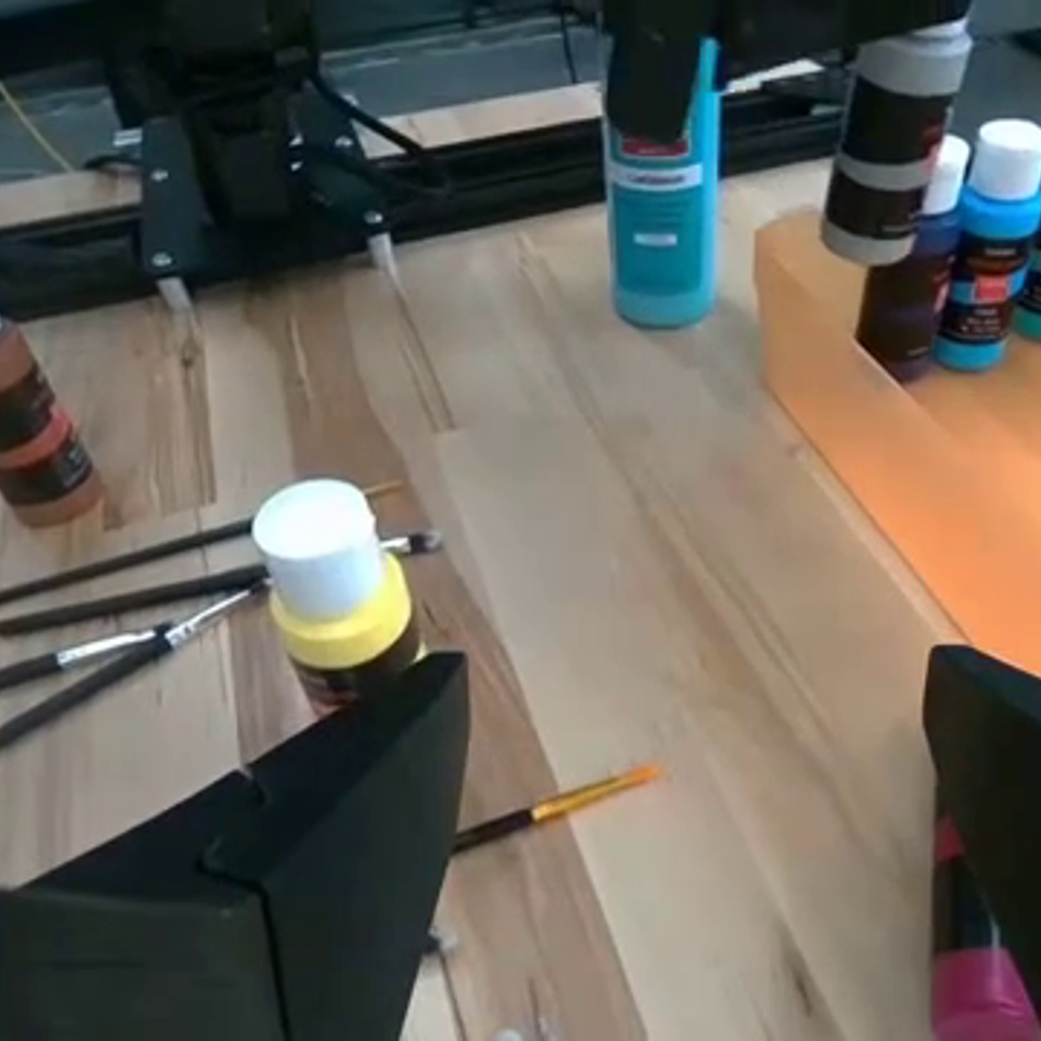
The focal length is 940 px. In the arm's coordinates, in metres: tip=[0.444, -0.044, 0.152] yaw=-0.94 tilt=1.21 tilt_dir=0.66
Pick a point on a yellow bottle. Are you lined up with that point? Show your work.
Yellow bottle: at (333, 591)
Where the gripper would land if lowered straight down: below the picture
Gap right in the picture ≈ -0.085 m
Gap up in the picture ≈ 0.084 m
Picture right, in the arm's axes = (cos(yaw), sin(yaw)) = (cos(-0.94), sin(-0.94)) = (0.590, -0.808)
Picture up, in the arm's axes = (-sin(yaw), cos(yaw)) = (0.808, 0.590)
Move = gap right · picture right + gap up · picture up = -0.085 · (0.590, -0.808) + 0.084 · (0.808, 0.590) = (0.018, 0.118) m
Target = tip + move = (0.444, -0.044) + (0.018, 0.118) = (0.462, 0.074) m
Length of the move = √(0.018² + 0.118²) = 0.119 m
Lined up (within 0.02 m)? 0.119 ≥ 0.02, so no
